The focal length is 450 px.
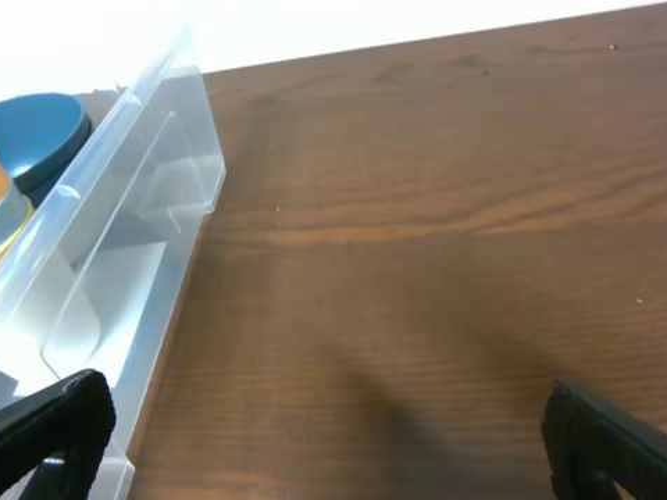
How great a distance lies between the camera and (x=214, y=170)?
1.281 feet

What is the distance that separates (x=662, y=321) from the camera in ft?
0.79

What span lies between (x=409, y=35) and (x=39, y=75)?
503 millimetres

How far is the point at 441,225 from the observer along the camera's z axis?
1.051 feet

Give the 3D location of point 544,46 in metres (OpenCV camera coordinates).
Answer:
(0.225, -0.217, 0.484)

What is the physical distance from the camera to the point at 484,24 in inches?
21.12

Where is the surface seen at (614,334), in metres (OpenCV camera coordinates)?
(0.149, 0.045, 0.241)

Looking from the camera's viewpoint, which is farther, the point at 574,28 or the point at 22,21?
the point at 22,21

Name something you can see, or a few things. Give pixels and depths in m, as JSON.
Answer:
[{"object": "container", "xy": [145, 181], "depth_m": 0.258}]

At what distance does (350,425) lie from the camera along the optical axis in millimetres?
231

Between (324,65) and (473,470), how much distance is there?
47.8 cm

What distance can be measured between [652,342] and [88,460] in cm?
25.8

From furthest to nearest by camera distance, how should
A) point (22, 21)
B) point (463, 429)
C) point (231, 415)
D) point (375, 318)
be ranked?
point (22, 21)
point (375, 318)
point (231, 415)
point (463, 429)

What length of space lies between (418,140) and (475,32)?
0.765 ft

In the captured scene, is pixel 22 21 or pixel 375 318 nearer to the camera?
pixel 375 318

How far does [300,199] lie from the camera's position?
37.1 cm

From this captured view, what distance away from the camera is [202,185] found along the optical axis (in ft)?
1.19

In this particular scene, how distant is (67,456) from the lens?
0.270 ft
